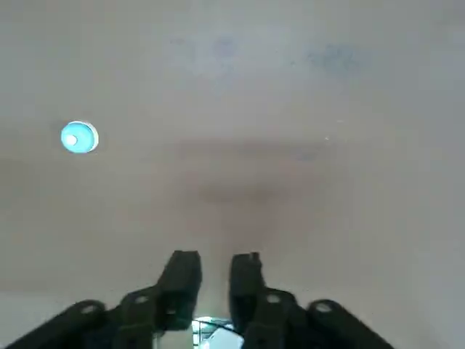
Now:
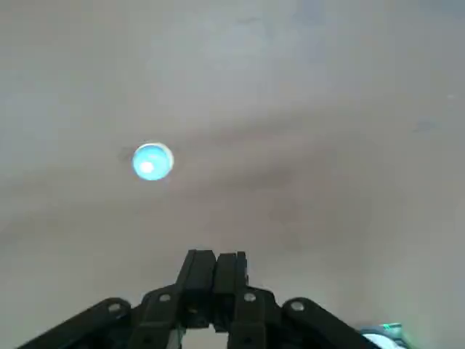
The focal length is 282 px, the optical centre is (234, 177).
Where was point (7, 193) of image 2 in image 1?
out of view
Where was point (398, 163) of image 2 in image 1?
[282, 185]
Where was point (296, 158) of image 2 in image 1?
[200, 162]
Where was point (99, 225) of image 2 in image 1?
[23, 181]
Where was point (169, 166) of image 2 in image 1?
[92, 146]
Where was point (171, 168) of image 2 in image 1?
[93, 148]
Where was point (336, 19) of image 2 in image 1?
[246, 60]
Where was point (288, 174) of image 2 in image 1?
[192, 174]
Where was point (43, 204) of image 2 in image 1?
out of view
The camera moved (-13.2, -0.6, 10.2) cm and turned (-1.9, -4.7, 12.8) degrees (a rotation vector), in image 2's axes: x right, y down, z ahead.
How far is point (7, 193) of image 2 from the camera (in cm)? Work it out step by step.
In image 1: out of view, so can't triangulate
Depth ≈ 49.7 cm
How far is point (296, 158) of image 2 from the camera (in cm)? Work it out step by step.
In image 1: (200, 162)
Lens distortion: small
Without the rotation = (200, 162) rotated by (1.9, 4.7, -12.8) degrees = (220, 158)
Shift in x = 220 - 296 = -76 px
Pixels from centre = 220 - 234 = -14 px
Depth = (focal length · move right - pixels from centre · move ahead) / shift = (282 · (-13.2) - (-14) · 10.2) / (-76) = (-3722.4 - (-142.8)) / (-76) = -3579.6 / (-76) = 47.1 cm
